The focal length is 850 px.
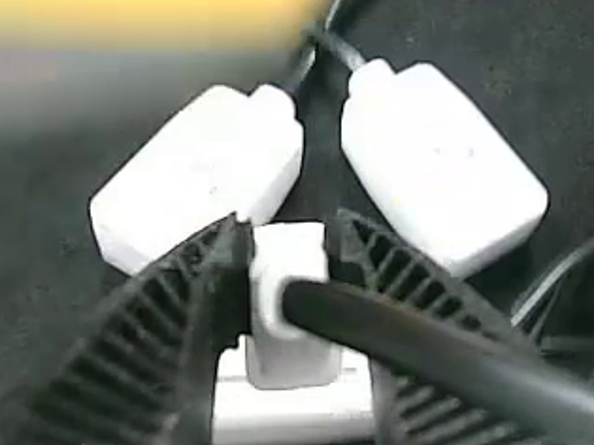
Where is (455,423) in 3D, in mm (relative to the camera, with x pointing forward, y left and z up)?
(91, -16, -21)

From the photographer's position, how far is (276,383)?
133 mm

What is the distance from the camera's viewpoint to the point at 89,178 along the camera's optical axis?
0.220 metres

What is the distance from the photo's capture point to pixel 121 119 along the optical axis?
228 mm

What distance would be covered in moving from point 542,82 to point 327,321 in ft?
0.491

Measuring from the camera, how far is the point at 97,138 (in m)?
0.225

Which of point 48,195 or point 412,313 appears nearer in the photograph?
point 412,313

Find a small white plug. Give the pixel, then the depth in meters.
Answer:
[287, 276], 0.122 meters

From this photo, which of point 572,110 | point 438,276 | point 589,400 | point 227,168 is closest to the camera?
point 589,400

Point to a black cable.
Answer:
(549,398)

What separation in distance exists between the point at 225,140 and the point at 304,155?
0.027m

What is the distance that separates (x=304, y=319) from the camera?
111 millimetres

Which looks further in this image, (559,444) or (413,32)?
(413,32)

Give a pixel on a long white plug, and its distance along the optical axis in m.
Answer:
[444, 159], 0.197 m

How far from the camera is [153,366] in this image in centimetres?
10.1

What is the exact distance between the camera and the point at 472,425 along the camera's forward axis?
0.090 metres

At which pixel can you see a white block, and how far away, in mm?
(202, 176), 197 mm

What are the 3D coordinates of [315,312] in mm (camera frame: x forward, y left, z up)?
(109, -2, -11)

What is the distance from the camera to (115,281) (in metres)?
0.207

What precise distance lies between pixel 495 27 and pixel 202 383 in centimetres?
17.0

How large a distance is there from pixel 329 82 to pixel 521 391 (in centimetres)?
15.7
